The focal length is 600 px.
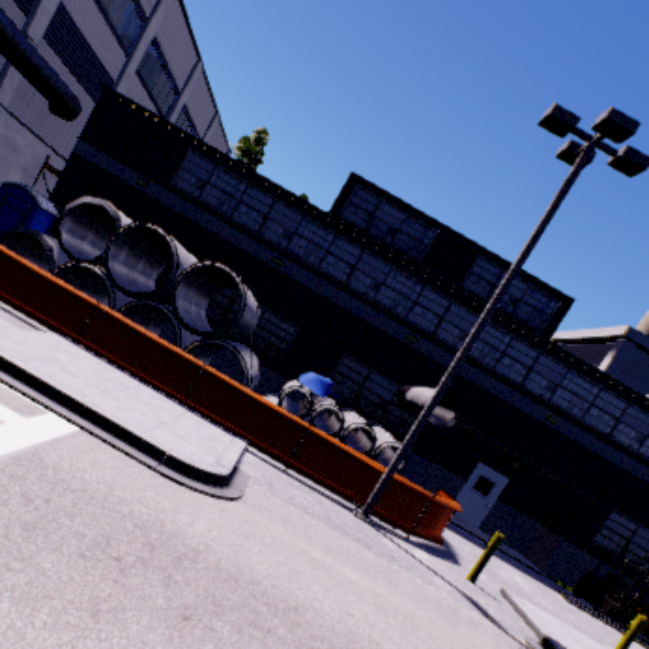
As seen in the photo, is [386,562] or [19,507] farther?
[386,562]

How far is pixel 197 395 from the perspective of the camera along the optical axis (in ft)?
47.2

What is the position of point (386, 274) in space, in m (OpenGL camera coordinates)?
(2.24, 1.76, -23.90)

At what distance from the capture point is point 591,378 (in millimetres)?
23912

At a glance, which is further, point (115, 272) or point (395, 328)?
point (395, 328)

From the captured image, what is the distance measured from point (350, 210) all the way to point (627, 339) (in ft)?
89.9

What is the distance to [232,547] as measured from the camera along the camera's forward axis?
305 inches

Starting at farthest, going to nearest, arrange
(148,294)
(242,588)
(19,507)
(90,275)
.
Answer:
(90,275) → (148,294) → (242,588) → (19,507)

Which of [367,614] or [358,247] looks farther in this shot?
[358,247]

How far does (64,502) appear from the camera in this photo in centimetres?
617

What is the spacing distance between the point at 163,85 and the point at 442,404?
26.2 m

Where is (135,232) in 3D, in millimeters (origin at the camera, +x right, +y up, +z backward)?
(-5320, 2471, -16763)

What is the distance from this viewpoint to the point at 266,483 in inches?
477

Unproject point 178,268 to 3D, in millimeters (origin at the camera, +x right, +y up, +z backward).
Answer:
(-4013, 1443, -16306)

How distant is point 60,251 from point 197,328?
476cm

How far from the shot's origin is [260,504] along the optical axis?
420 inches

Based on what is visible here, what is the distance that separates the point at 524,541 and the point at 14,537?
24549 millimetres

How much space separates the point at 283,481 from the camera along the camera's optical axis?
1302 cm

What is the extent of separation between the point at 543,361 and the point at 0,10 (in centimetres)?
2177

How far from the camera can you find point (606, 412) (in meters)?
24.0

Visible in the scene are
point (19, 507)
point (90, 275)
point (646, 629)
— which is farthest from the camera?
point (646, 629)

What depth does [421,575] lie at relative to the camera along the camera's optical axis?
39.8 feet

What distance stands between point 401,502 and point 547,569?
12118mm
